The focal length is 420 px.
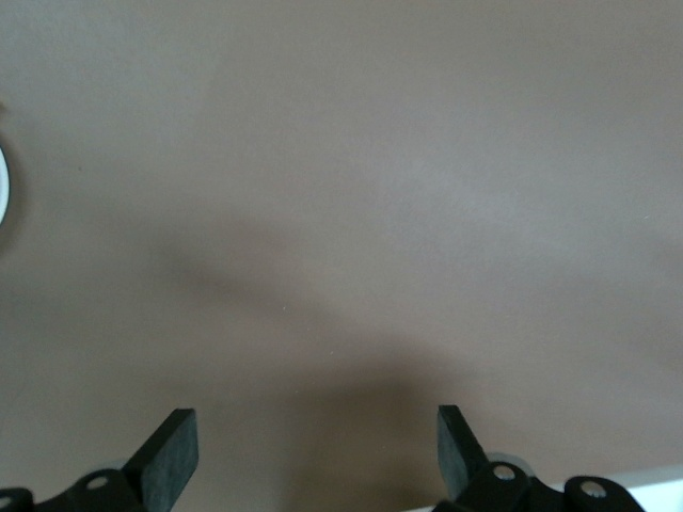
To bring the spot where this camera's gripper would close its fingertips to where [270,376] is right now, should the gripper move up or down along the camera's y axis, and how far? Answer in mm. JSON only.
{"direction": "down", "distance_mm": 50}

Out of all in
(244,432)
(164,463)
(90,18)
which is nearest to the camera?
(164,463)

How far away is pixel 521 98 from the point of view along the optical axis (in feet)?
1.232

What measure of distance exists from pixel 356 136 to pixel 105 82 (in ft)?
0.728

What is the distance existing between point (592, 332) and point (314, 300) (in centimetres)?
28.3

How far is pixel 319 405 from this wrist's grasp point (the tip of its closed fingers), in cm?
26.1

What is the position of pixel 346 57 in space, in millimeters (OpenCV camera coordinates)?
(1, -179, 361)

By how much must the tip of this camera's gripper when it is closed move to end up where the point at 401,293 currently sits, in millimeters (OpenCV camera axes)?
(65, -30, 233)

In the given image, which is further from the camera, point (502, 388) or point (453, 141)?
point (502, 388)

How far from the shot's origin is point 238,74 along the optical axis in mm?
358

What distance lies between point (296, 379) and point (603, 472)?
0.346 meters

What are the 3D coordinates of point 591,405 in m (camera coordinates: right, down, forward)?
(0.258, 0.152, 0.428)

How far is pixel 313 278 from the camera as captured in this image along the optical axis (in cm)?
39.0

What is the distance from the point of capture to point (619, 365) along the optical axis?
42.3 centimetres

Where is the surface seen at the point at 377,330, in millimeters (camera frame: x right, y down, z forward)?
(31, 67, 402)

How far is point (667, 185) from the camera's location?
39.6 centimetres

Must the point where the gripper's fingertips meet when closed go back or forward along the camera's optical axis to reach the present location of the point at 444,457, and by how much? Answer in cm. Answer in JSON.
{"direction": "back", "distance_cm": 2.7}

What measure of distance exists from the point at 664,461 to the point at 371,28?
53.5cm

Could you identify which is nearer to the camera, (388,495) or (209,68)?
(209,68)

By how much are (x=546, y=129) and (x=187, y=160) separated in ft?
1.082

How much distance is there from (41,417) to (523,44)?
0.572 m

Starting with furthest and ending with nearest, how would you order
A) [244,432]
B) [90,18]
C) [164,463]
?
[244,432] → [90,18] → [164,463]

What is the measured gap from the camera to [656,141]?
389mm

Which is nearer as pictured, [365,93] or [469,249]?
[365,93]

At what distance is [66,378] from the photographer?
0.392 m

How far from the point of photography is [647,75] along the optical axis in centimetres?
37.9

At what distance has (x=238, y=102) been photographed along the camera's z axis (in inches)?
14.24
